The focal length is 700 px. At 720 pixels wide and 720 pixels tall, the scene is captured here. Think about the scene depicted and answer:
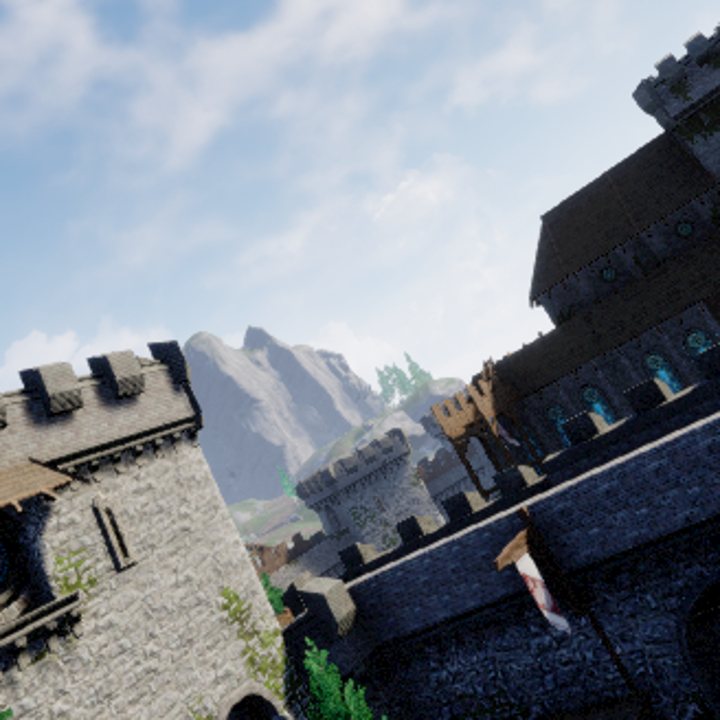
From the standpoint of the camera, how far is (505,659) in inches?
1155

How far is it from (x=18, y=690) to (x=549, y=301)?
4245cm

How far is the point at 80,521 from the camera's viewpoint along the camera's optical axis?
25846 mm

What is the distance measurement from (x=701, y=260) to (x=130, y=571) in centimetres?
3884

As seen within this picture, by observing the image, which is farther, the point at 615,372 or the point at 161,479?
the point at 615,372

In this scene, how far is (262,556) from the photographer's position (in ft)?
256

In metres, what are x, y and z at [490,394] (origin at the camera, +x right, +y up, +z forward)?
(9.00, -1.91, 49.71)

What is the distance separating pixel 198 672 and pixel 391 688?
362 inches

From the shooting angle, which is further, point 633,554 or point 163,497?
point 163,497

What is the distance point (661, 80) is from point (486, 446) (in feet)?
93.0

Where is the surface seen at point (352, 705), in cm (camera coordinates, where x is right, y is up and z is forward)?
(-22, -868, 1993)

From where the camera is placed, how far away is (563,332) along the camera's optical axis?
51981 mm

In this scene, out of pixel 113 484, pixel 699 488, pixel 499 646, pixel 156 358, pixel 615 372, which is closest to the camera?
pixel 699 488

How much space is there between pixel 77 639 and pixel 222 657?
5.70m

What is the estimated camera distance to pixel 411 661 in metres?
31.8

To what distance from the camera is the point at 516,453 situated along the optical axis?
178 feet

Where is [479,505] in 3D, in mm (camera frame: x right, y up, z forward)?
(5452, -6314, 33758)

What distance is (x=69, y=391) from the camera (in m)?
26.6

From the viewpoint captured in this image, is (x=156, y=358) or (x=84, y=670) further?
(x=156, y=358)

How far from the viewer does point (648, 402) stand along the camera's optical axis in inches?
1114

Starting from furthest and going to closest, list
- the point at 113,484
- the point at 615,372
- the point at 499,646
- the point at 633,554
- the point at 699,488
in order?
the point at 615,372
the point at 499,646
the point at 113,484
the point at 633,554
the point at 699,488

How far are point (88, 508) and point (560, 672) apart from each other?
59.9 ft

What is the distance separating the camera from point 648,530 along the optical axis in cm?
2500
